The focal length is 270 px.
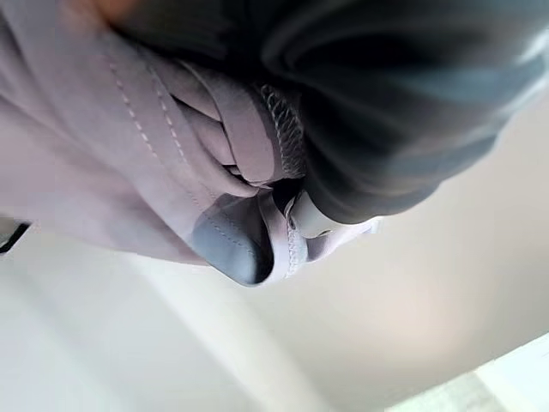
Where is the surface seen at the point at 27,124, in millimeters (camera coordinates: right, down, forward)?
(-77, -30, 82)

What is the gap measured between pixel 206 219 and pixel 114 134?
42mm

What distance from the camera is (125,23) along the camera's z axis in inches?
2.44

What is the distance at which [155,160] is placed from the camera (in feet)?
0.274

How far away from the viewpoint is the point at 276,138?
0.086 m

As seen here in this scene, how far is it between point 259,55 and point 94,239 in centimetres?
10.1

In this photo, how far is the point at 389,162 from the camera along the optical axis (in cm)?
7.0

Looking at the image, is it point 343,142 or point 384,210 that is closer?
point 343,142

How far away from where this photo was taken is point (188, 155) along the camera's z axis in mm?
86

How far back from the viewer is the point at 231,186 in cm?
10.1

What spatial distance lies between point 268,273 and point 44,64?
96mm

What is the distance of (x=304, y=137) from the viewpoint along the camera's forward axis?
0.275 ft

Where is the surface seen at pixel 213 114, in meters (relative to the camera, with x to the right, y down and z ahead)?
(-0.020, -0.032, 0.080)

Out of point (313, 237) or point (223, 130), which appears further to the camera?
point (313, 237)

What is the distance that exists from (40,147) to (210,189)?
0.054 meters

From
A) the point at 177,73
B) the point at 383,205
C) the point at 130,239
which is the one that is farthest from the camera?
the point at 130,239

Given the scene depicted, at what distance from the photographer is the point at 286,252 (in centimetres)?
11.6
